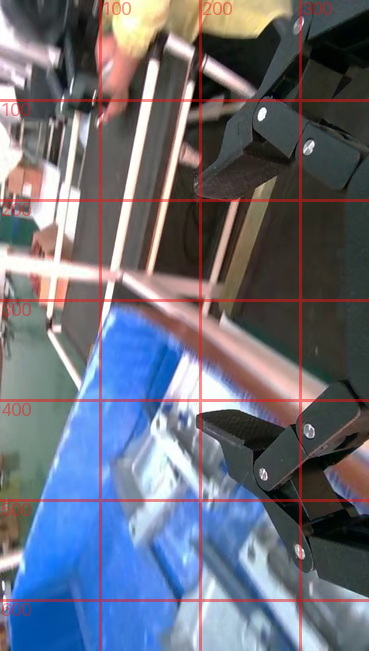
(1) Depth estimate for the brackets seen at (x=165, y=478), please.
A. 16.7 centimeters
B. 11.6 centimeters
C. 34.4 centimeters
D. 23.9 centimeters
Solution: C.
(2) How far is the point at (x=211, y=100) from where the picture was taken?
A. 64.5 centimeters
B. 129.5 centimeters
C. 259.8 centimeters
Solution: B.
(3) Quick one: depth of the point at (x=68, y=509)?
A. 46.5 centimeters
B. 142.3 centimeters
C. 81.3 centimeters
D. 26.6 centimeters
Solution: A.
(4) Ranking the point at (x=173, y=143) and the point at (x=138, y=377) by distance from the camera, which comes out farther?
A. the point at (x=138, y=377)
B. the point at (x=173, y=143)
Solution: B.
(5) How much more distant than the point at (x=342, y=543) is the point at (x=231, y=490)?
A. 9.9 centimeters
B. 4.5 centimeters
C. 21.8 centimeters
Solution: C.
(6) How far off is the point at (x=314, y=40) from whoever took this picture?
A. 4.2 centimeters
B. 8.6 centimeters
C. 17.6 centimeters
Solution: B.
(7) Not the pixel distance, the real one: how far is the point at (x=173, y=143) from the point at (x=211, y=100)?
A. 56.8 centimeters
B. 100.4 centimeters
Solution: A.
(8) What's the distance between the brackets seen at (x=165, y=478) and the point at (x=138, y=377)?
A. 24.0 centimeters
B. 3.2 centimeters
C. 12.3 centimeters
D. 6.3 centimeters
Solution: C.
